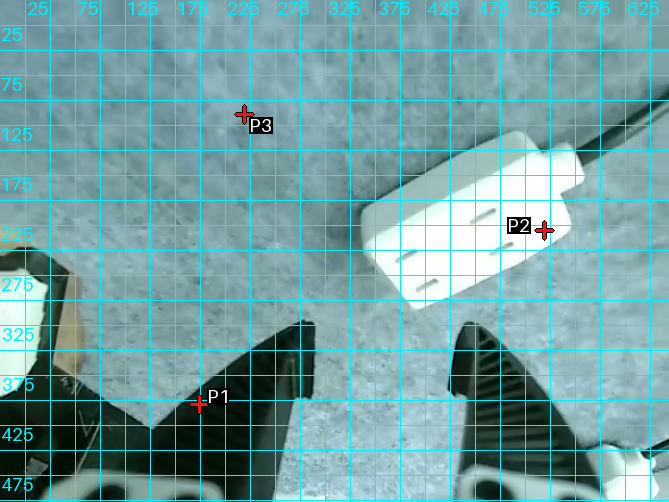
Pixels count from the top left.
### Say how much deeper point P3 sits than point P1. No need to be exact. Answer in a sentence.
Along the optical axis, point P3 lies beyond point P1 by 3 centimetres.

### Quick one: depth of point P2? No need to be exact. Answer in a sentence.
The camera is separated from point P2 by 13 centimetres.

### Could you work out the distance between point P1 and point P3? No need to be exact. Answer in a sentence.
A string stretched from point P1 to point P3 would measure 7 centimetres.

